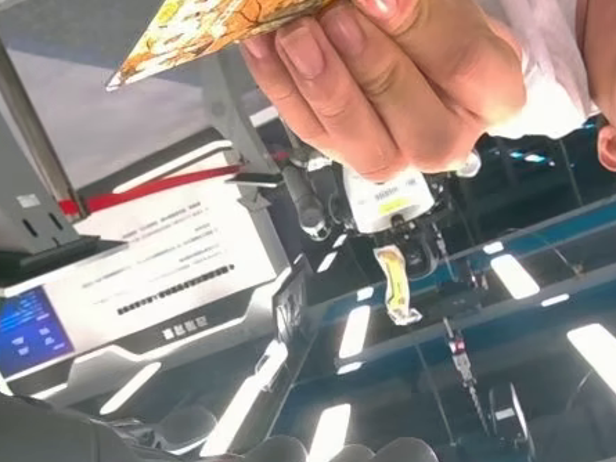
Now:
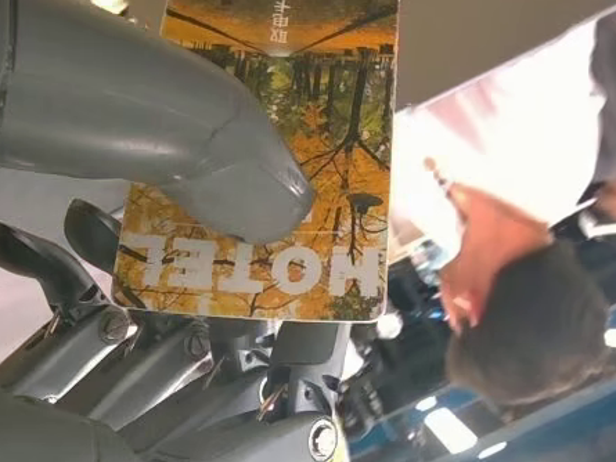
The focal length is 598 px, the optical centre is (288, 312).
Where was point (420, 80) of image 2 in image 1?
out of view
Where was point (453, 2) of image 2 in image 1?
out of view
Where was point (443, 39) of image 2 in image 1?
out of view
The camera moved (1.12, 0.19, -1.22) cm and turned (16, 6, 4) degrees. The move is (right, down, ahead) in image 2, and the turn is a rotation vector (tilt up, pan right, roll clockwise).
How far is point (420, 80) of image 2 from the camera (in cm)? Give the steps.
Same point in image 1: out of view, so can't triangulate
Estimated depth: about 36.6 cm
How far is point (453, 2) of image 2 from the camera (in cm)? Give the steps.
Same point in image 1: out of view, so can't triangulate
Estimated depth: about 38.2 cm
